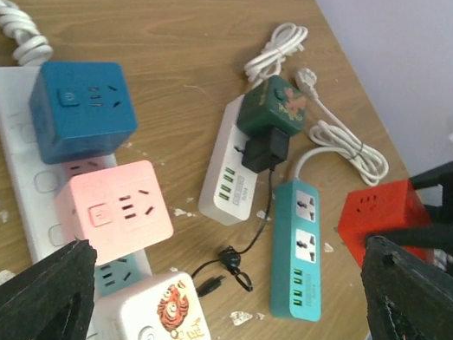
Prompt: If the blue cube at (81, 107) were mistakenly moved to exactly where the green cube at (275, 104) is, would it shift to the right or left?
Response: right

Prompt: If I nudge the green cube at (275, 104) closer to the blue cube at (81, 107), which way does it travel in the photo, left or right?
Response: left

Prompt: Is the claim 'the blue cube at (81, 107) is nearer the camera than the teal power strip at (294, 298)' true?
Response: yes

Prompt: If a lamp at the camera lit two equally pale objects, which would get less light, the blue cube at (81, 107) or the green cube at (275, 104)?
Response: the green cube

